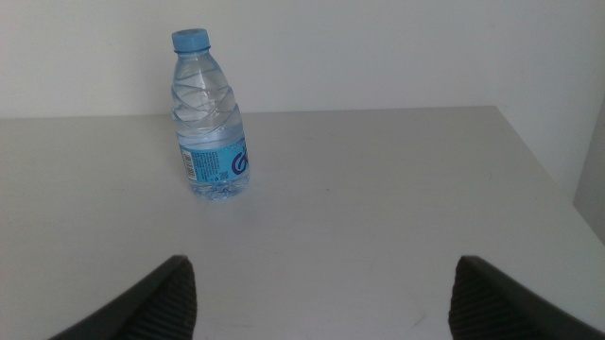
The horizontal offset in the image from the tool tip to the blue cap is 102mm to the left.
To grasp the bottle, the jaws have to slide left.
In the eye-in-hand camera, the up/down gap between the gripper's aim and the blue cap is 53mm up.
